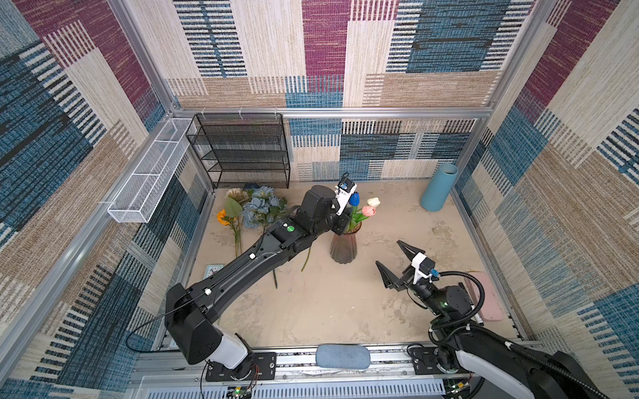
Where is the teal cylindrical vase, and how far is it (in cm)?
(437, 195), 105.8 cm
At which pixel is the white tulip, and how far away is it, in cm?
(373, 201), 83.9 cm
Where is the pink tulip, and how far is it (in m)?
(367, 211), 0.749 m
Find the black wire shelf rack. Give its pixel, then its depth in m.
(232, 148), 1.123 m
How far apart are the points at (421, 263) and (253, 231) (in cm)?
69.2
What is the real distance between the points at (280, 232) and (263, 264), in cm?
7.6
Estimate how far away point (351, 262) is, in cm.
95.9
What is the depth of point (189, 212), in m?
1.08
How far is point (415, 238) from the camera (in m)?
1.04
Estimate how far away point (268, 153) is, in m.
1.15
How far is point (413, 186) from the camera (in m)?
1.24
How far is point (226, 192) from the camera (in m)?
1.12
